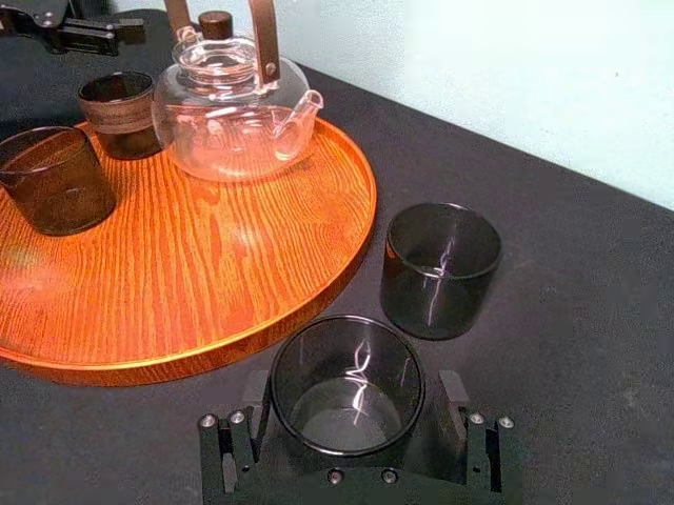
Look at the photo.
In the comparison between the surface at (658,180) and the surface at (560,163), the closer to the camera is the surface at (658,180).
The range from the camera to the surface at (286,239) is 12.6 inches.
The camera is separated from the surface at (637,177) by 14.0 inches.
Measured from the camera, the surface at (509,23) is 14.4 inches away.
Along the camera's viewing axis, the surface at (364,366) is 8.3 inches out.
The segment joining the surface at (286,239) and the surface at (364,366) has a length of 5.5 inches.
The scene depth at the surface at (230,86) is 12.8 inches.
